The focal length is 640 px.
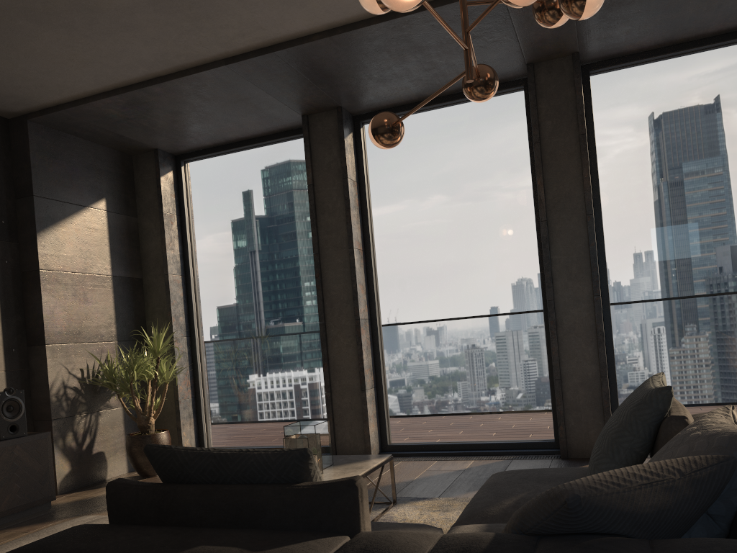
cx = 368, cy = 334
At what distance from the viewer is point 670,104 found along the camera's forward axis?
4747 mm

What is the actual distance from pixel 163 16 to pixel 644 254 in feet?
12.2

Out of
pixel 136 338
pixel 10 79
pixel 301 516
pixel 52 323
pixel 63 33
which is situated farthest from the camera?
pixel 136 338

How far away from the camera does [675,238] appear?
4758 mm

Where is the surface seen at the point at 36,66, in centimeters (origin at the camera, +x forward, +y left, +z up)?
(430, 225, 181)

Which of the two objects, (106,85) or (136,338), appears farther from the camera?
(136,338)

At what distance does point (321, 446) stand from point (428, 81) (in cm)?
308

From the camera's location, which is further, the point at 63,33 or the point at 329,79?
the point at 329,79

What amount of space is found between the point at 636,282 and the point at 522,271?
34.0 inches

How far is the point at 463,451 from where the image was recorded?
5292 millimetres

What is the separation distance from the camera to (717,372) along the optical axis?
4677 mm

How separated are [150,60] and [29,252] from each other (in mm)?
1894

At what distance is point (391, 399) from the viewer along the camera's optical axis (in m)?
5.58

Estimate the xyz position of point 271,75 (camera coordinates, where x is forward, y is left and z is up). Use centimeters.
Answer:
(465, 71, 189)

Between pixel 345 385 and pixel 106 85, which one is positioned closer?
pixel 106 85

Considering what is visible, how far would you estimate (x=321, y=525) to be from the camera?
1518 mm

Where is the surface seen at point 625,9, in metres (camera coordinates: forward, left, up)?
(4.10, -1.66, 2.10)

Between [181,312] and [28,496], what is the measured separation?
7.44 ft

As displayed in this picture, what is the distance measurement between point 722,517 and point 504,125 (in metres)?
4.26

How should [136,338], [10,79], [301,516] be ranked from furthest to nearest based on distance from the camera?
1. [136,338]
2. [10,79]
3. [301,516]

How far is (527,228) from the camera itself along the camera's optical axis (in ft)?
16.9

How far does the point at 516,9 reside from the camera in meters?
3.98

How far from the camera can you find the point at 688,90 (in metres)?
4.70
